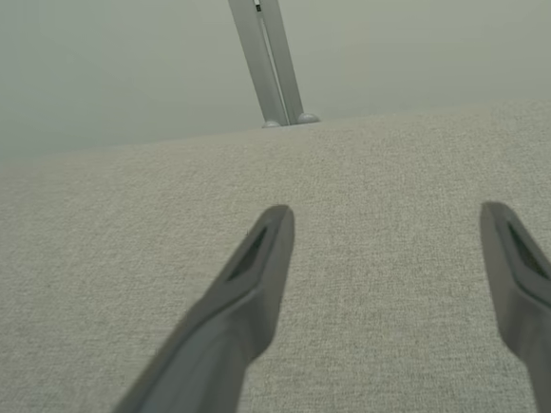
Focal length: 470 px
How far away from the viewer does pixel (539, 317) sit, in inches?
2.9 inches
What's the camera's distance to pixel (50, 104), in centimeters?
92.5 centimeters
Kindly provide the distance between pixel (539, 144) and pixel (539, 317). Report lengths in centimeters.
33.3 centimeters
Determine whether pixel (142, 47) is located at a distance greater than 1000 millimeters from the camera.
no
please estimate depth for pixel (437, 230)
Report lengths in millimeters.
295 millimeters
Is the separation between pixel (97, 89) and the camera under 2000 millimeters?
yes
